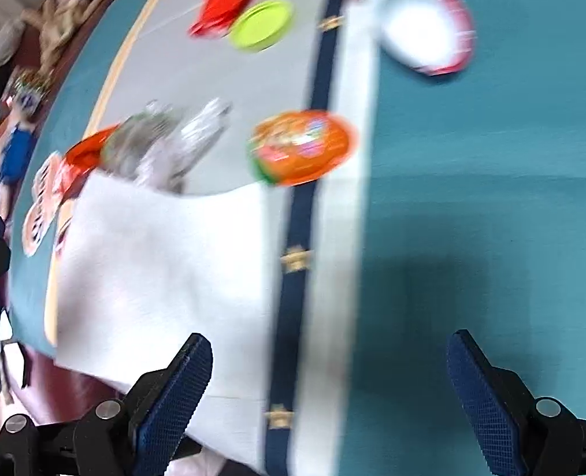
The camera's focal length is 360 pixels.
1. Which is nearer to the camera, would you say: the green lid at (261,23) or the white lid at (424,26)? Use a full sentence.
Weighing the green lid at (261,23) against the white lid at (424,26) for camera distance, the nearer is the white lid.
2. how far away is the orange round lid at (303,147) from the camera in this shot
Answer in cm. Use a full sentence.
The orange round lid at (303,147) sits 19.4 centimeters from the camera.
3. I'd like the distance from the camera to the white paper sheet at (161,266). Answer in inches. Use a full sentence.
The white paper sheet at (161,266) sits 8.3 inches from the camera.
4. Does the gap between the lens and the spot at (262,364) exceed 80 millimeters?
yes
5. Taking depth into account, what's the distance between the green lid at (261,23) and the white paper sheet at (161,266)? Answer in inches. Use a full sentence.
Measured in 3D, the distance from the green lid at (261,23) to the white paper sheet at (161,266) is 8.5 inches.
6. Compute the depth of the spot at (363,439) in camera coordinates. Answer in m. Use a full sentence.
In this image, the depth of the spot at (363,439) is roughly 0.156 meters.
